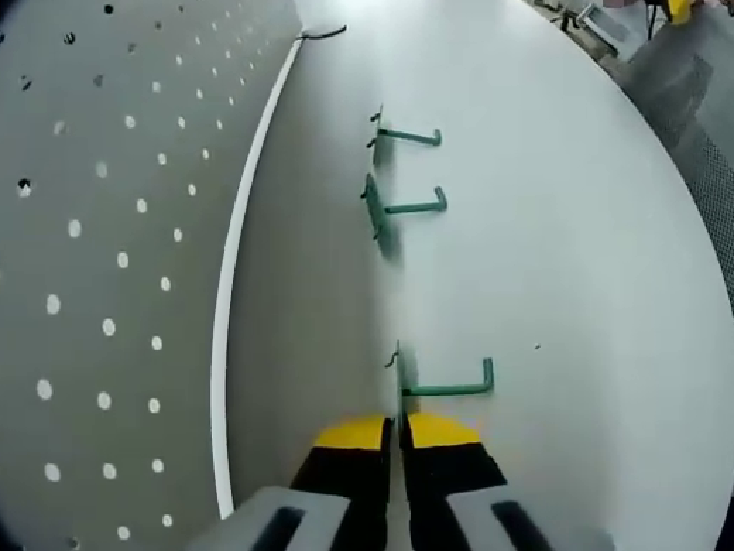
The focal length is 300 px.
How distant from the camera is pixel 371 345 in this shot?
0.135 meters

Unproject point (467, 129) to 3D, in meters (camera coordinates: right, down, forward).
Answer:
(0.067, -0.100, 0.177)

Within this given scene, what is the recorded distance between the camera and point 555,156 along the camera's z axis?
0.159m

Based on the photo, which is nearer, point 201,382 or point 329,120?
point 201,382

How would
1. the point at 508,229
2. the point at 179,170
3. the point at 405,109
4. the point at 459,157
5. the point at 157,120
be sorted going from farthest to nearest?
the point at 405,109 → the point at 459,157 → the point at 508,229 → the point at 179,170 → the point at 157,120

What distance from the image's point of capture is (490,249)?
14.3 centimetres

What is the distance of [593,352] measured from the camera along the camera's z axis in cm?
11.3

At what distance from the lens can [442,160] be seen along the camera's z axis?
169 mm

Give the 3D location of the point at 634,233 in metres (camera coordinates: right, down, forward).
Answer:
(0.166, -0.027, 0.129)

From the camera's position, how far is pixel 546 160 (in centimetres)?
15.8

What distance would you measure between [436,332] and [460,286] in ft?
0.084

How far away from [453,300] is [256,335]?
101 millimetres

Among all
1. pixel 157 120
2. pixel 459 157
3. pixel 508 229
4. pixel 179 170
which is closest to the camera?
pixel 157 120

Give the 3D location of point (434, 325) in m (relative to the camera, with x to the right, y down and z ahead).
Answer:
(0.031, 0.023, 0.134)

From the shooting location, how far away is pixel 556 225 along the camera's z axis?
141 mm

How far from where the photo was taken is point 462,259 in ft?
0.471

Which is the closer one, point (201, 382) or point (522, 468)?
point (522, 468)

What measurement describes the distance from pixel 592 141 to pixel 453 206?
0.135m

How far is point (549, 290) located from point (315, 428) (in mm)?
132

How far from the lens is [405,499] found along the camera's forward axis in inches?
4.15

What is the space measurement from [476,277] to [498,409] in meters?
0.064

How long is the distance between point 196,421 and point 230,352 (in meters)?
0.043

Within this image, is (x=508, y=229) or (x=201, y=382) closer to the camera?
(x=201, y=382)
